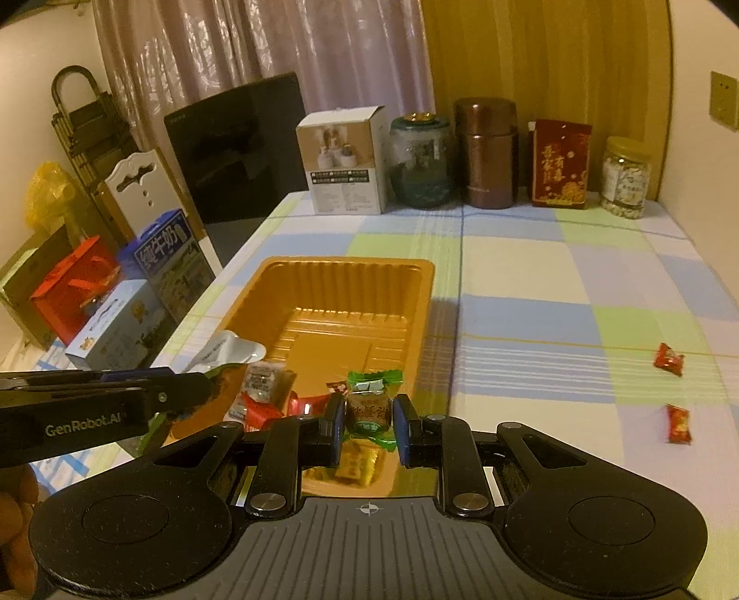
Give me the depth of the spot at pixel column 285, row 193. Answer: 0.861 meters
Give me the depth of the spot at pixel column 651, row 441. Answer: 0.228 meters
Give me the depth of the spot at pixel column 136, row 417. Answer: 0.115 meters
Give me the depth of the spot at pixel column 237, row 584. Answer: 0.036 meters
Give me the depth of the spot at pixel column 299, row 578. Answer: 0.039 meters
